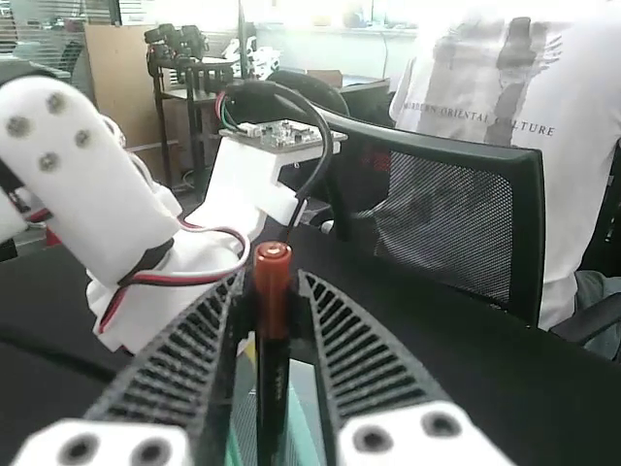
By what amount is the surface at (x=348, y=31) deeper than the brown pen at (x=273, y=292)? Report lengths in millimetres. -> 2405
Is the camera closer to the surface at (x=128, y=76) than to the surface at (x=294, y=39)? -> Yes.
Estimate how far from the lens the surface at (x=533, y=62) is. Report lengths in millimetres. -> 571
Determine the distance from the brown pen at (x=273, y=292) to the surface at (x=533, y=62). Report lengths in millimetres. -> 586
